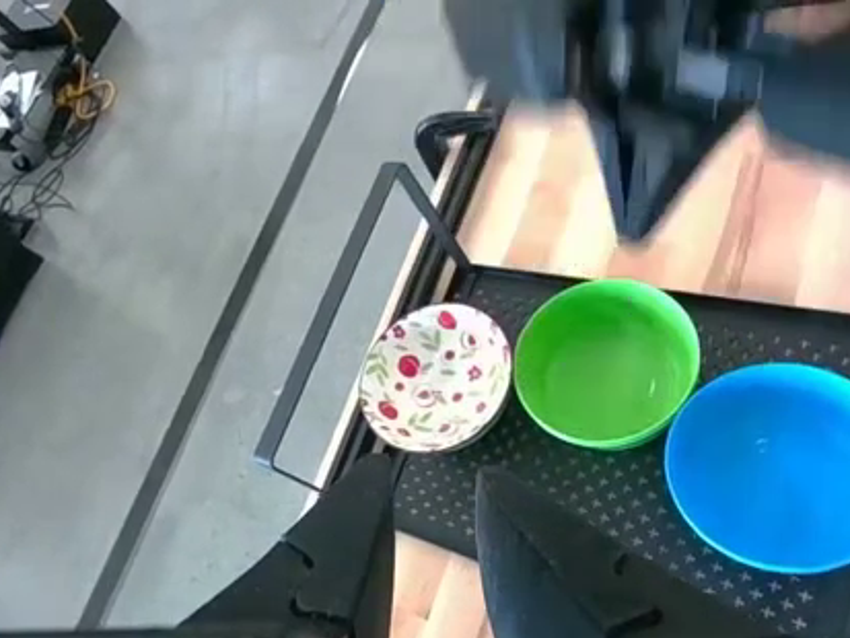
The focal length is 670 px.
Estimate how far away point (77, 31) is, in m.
2.99
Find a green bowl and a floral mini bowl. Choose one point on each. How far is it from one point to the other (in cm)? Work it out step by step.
Green bowl: pixel (608, 352), depth ≈ 48.7 cm
Floral mini bowl: pixel (435, 373), depth ≈ 54.1 cm
Difference in the image plane ≈ 12.3 cm
Depth difference = 54.1 − 48.7 = 5.4 cm
Total distance = √(difference in the image plane² + depth difference²) = √(12.3² + 5.4²) = 13.4 cm
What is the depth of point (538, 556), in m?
0.07
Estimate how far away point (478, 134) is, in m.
0.62
